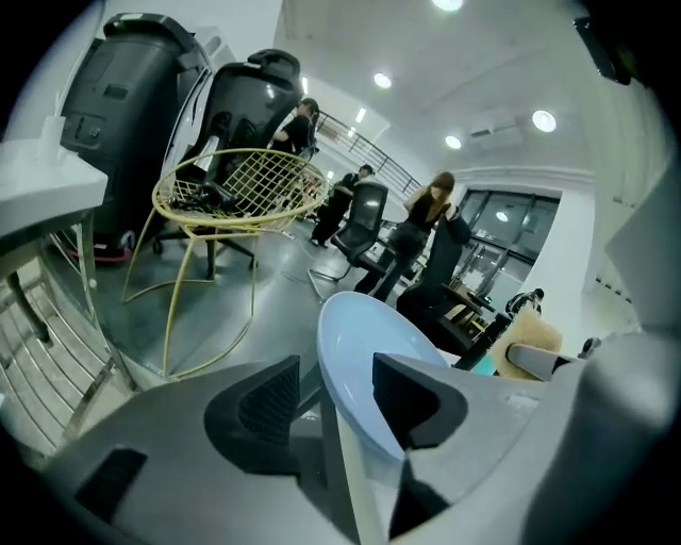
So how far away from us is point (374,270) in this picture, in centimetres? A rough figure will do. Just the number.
132

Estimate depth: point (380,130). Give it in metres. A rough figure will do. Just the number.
4.23

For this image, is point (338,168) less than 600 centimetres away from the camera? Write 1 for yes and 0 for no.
1

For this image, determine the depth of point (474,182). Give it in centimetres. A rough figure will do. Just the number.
382

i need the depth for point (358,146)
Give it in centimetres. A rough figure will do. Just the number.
444

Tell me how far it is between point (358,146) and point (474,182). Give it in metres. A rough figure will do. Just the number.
3.95

